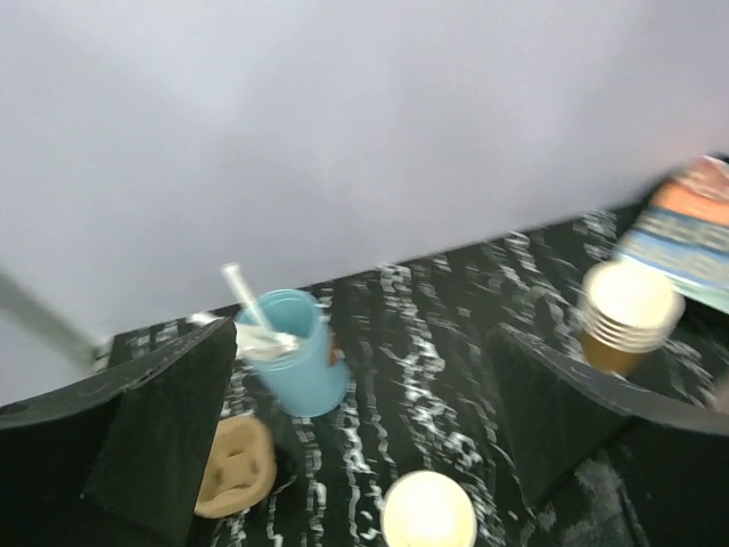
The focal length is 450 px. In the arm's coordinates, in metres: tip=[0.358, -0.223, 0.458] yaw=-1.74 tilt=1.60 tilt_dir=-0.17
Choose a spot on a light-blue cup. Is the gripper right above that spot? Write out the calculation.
Light-blue cup: pixel (308, 386)
Spot straight below the gripper: below the image
Offset right in the image ≈ -0.134 m
Offset up in the image ≈ 0.184 m
Image right, in the arm's axes = (cos(yaw), sin(yaw)) = (cos(-1.74), sin(-1.74)) = (-0.168, -0.986)
Image up, in the arm's axes = (-sin(yaw), cos(yaw)) = (0.986, -0.168)
Move = offset right * image right + offset up * image up = -0.134 * (-0.168, -0.986) + 0.184 * (0.986, -0.168) = (0.204, 0.101) m
Target = tip + move = (0.358, -0.223) + (0.204, 0.101) = (0.562, -0.122) m
Distance to move = sqrt(0.204^2 + 0.101^2) = 0.228 m
Lined up (within 0.02 m)? 0.228 >= 0.02, so no
